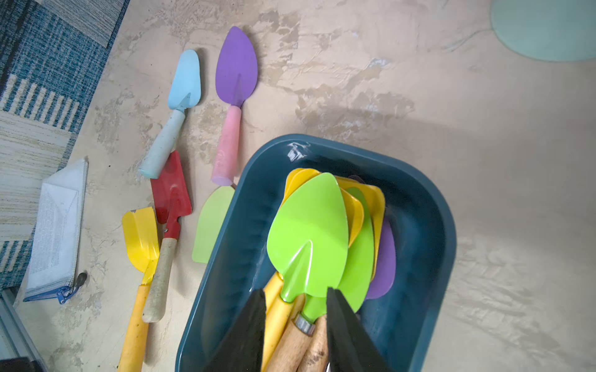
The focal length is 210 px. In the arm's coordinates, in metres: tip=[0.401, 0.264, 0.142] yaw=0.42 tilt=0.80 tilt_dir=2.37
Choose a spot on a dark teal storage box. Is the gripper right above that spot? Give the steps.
Dark teal storage box: at (398, 316)
Spot straight below the gripper: (331, 279)
Offset right in the picture ≈ 0.047 m
Offset up in the picture ≈ -0.029 m
Picture right, in the arm's axes = (cos(yaw), sin(yaw)) = (cos(0.42), sin(0.42)) = (0.913, 0.408)
Picture up, in the arm's axes = (-sin(yaw), cos(yaw)) = (-0.408, 0.913)
Move = offset right · picture right + offset up · picture up = 0.047 · (0.913, 0.408) + (-0.029) · (-0.408, 0.913) = (0.055, -0.007) m
New position = tip + move = (0.401, 0.264) + (0.055, -0.007) = (0.456, 0.257) m
Length of the move = √(0.055² + (-0.007)²) = 0.055 m
Lined up (within 0.02 m)? 0.055 ≥ 0.02, so no
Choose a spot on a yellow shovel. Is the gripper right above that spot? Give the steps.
Yellow shovel: at (139, 226)
Spot straight below the gripper: (331, 279)
Offset right in the picture ≈ -0.283 m
Offset up in the picture ≈ 0.048 m
Picture right, in the arm's axes = (cos(yaw), sin(yaw)) = (cos(0.42), sin(0.42)) = (0.913, 0.408)
Picture up, in the arm's axes = (-sin(yaw), cos(yaw)) = (-0.408, 0.913)
Move = offset right · picture right + offset up · picture up = -0.283 · (0.913, 0.408) + 0.048 · (-0.408, 0.913) = (-0.278, -0.072) m
New position = tip + move = (0.401, 0.264) + (-0.278, -0.072) = (0.123, 0.192) m
Length of the move = √((-0.278)² + (-0.072)²) = 0.287 m
Lined up (within 0.02 m)? 0.287 ≥ 0.02, so no
